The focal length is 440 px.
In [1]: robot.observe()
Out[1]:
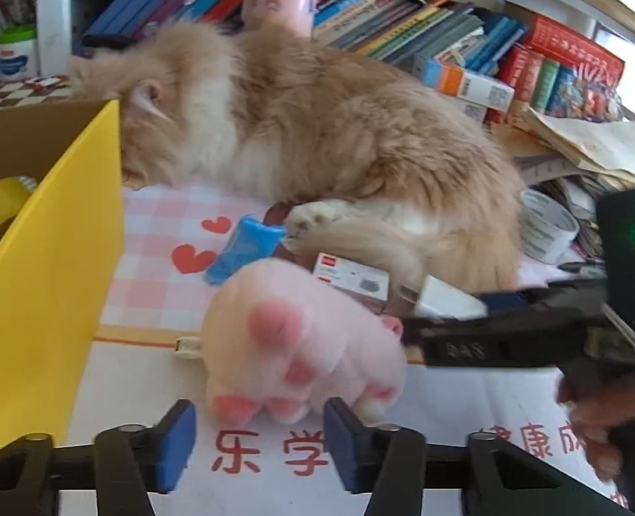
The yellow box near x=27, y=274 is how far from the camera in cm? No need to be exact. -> 14 cm.
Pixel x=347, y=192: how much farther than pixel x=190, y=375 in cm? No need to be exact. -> 13 cm.
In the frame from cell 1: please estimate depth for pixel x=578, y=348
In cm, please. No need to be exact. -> 17 cm.
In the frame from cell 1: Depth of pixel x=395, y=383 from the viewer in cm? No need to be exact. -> 21 cm.
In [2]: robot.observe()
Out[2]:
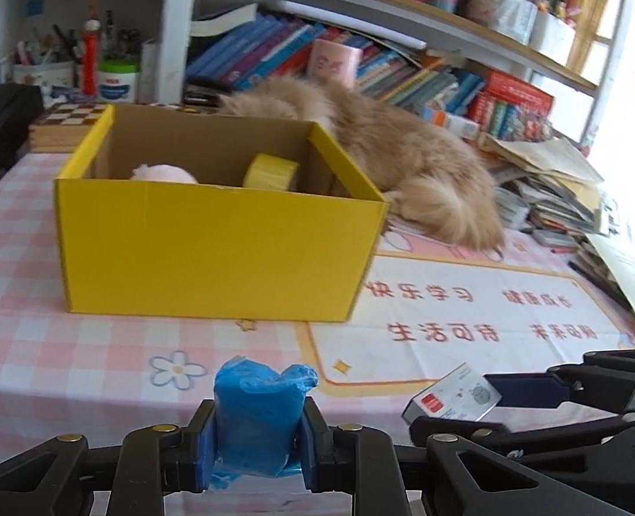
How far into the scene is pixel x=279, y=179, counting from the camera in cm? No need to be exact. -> 43 cm.
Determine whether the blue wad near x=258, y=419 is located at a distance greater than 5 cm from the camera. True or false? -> True.
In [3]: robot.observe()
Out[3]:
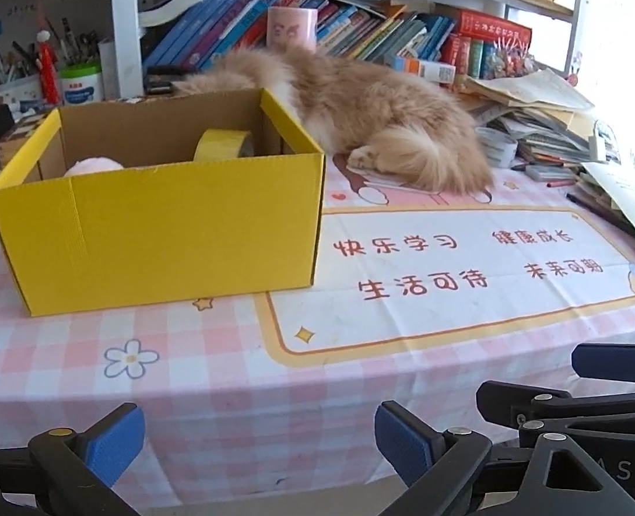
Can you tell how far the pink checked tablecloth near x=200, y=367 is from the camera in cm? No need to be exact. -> 28 cm.
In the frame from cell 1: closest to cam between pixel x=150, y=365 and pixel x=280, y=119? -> Pixel x=150, y=365.
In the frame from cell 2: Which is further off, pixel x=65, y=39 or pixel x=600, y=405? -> Pixel x=65, y=39.
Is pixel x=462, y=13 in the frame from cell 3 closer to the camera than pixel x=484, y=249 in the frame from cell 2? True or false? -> False.
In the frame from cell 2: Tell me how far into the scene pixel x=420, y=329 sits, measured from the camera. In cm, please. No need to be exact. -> 40 cm.
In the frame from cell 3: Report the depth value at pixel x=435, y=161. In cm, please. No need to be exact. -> 55 cm.
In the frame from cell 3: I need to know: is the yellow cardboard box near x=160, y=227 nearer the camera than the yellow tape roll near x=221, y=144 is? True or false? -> True.
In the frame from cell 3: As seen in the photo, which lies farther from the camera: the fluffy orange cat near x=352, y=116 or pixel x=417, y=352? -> The fluffy orange cat near x=352, y=116.
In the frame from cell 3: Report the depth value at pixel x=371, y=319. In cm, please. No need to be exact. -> 34 cm.
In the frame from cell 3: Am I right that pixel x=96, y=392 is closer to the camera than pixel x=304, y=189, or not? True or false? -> True.
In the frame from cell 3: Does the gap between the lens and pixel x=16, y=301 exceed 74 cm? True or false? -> False.
